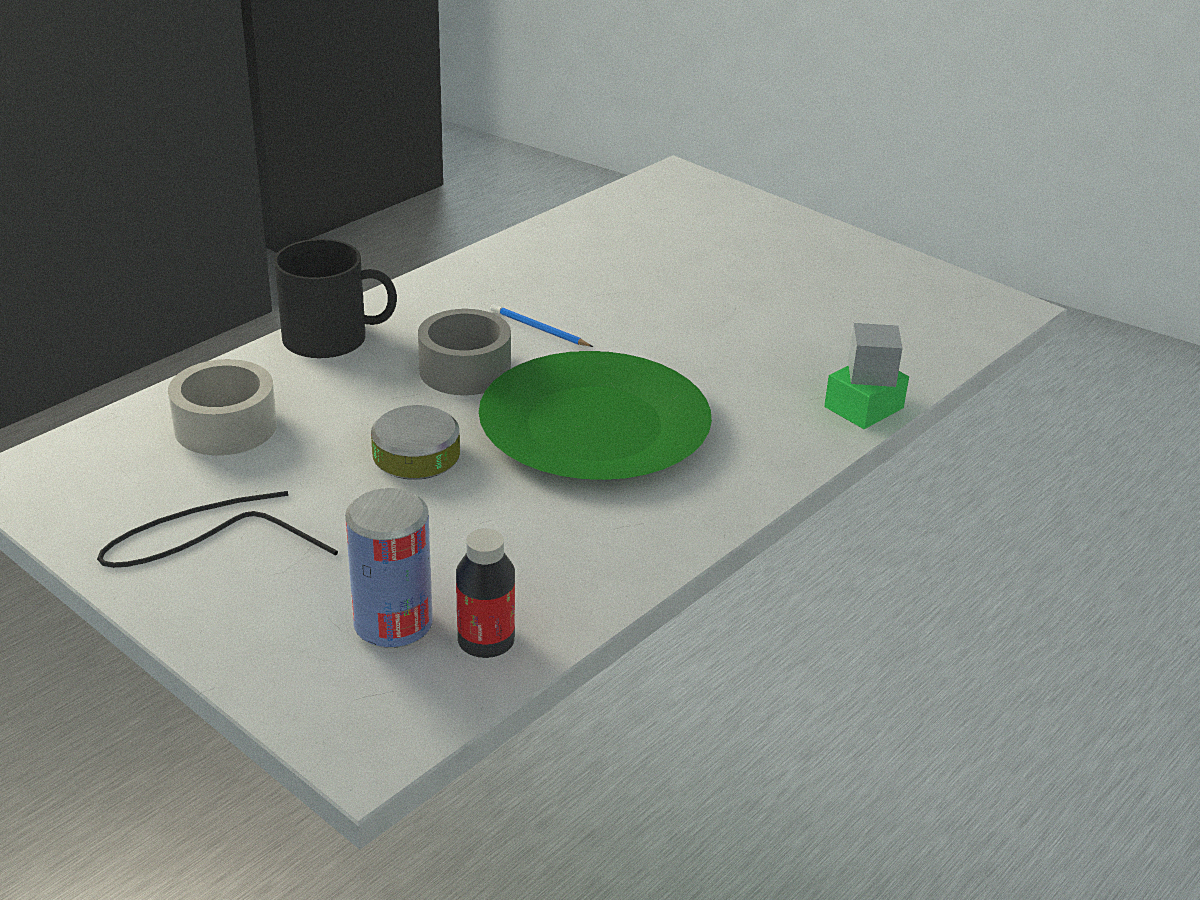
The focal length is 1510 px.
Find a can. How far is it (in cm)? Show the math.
Position in the image: (389, 567)
Edges: (385, 488), (392, 647)
Span in the image = √((392 - 385)² + (647 - 488)²) = 159 px
Real span ≈ 13.2 cm
Depth = focal length · real span / span in the image = 1510 · 13.2 / 159 = 125.4 cm
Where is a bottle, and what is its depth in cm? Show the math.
Position in the image: (485, 596)
Edges: (456, 593), (514, 593)
Span in the image = 514 - 456 = 58 px
Real span ≈ 4.7 cm
Depth = focal length · real span / span in the image = 1510 · 4.7 / 58 = 122.4 cm
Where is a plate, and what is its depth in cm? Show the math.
Position in the image: (595, 415)
Edges: (479, 415), (710, 415)
Span in the image = 710 - 479 = 231 px
Real span ≈ 23.2 cm
Depth = focal length · real span / span in the image = 1510 · 23.2 / 231 = 151.7 cm
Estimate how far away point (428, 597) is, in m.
1.243
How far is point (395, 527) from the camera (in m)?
1.184
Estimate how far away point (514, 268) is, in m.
1.800
